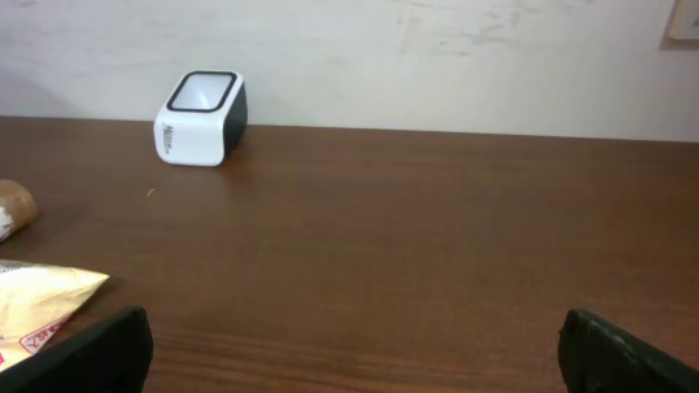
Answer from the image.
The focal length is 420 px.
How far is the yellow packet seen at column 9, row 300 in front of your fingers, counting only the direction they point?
Around 13.1 centimetres
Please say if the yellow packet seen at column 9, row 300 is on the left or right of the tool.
Left
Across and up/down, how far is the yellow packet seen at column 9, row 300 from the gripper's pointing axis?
Left 21.5 centimetres, down 10.8 centimetres
